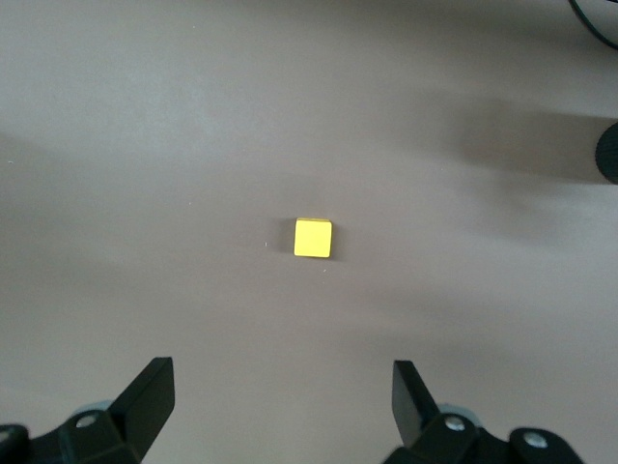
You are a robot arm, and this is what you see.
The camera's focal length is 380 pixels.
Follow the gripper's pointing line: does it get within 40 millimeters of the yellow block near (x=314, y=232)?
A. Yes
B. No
A

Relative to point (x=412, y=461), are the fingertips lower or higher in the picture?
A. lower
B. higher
B

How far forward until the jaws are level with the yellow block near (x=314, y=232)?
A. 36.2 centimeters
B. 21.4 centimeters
A

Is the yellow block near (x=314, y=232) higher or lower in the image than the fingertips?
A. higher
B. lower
A

